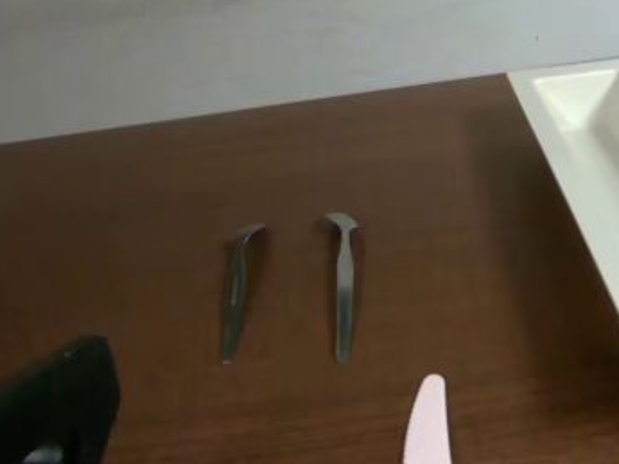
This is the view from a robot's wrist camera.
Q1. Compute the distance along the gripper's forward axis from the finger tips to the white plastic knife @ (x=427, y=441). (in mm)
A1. 111 millimeters.

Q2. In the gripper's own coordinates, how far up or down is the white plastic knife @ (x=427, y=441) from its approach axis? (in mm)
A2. 162 millimeters down.

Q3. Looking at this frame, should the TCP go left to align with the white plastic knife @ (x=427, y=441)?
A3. No.

